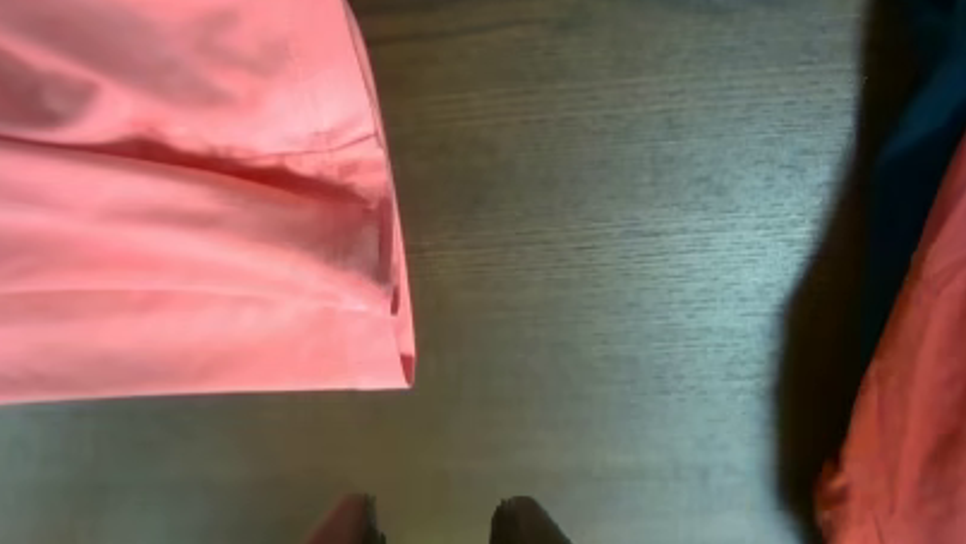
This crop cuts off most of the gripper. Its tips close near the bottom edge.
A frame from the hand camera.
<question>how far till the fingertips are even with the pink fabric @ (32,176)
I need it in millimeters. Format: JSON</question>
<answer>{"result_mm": 170}</answer>
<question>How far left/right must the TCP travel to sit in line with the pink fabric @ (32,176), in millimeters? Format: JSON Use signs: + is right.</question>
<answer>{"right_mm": -133}</answer>
